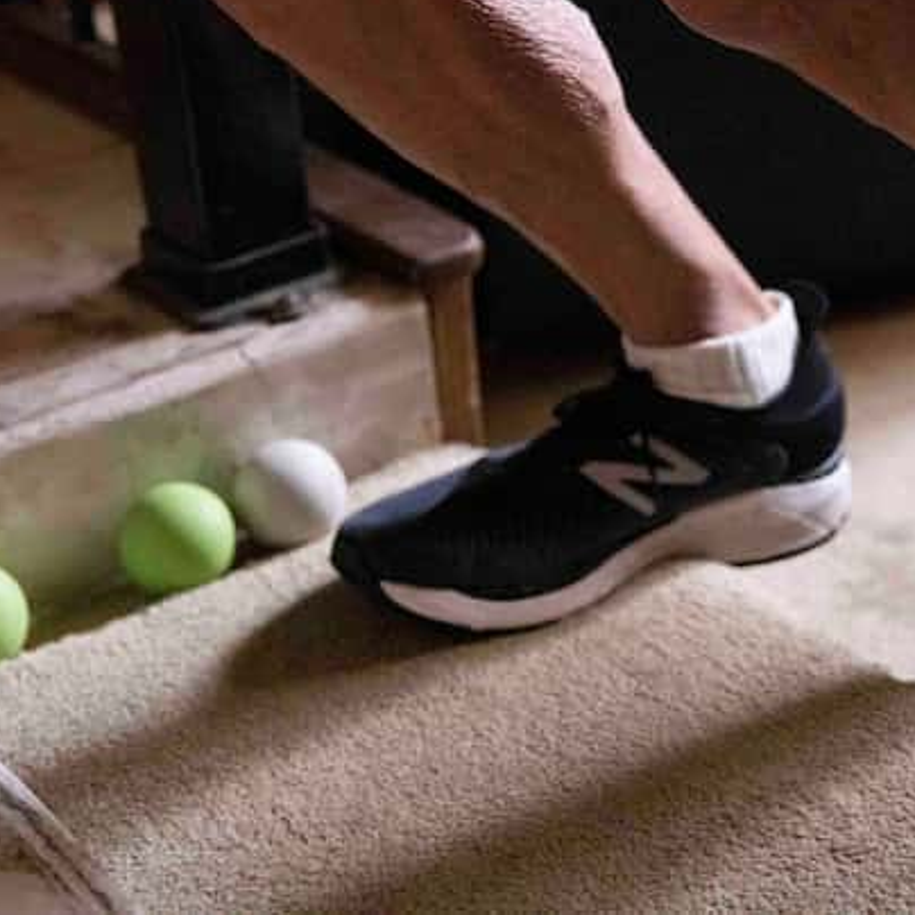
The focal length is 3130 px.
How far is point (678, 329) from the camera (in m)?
1.580
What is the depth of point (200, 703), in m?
1.571
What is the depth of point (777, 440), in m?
1.608
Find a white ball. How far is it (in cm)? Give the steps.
Location: (291, 492)
Endpoints: (236, 506), (345, 479)
Span in pixels = sqrt((345 - 236)^2 + (506 - 479)^2) = 112 px
True span: about 6.1 cm
Distance = focal length * true span / span in pixels = 3130 * 6.1 / 112 = 170.5 cm
